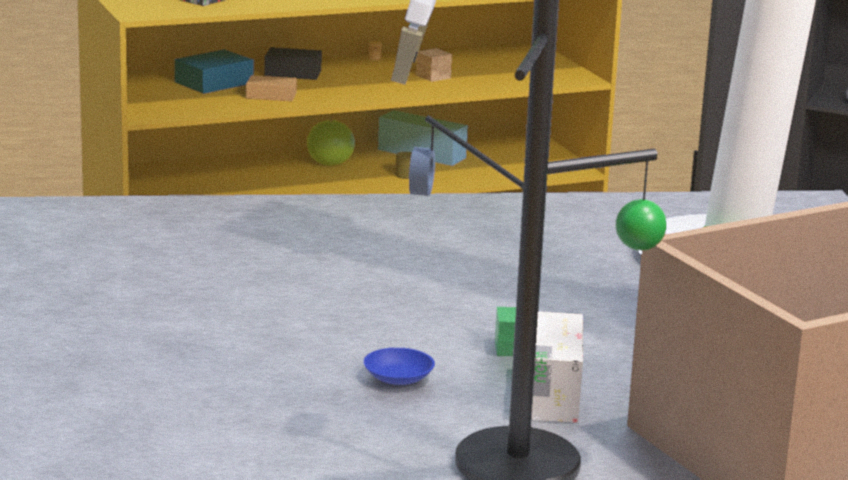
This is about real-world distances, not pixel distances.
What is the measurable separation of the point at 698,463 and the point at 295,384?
1.534 ft

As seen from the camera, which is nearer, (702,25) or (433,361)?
(433,361)

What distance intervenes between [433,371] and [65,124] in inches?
122.83

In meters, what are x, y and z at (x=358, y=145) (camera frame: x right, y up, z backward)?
(-0.118, 0.171, -3.475)

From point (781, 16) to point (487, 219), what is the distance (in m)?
0.669

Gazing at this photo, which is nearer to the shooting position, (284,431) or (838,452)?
(838,452)

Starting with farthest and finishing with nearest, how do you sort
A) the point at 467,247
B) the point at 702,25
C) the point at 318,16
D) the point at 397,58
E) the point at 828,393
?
the point at 702,25, the point at 318,16, the point at 467,247, the point at 397,58, the point at 828,393

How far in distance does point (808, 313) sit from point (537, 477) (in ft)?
1.349

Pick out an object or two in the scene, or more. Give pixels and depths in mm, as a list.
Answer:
- ball [641, 225]: 1927 mm

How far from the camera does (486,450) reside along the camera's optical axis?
2.004 meters

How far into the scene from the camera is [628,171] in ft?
16.263

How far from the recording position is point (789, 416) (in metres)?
1.848

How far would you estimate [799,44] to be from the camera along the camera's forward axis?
7.061 feet

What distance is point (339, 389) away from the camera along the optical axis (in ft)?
7.081

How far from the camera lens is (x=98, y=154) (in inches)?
124.97

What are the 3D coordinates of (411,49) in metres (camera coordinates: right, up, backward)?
(-0.015, 0.235, -2.369)

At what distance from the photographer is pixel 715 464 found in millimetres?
1966

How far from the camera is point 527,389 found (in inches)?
77.30
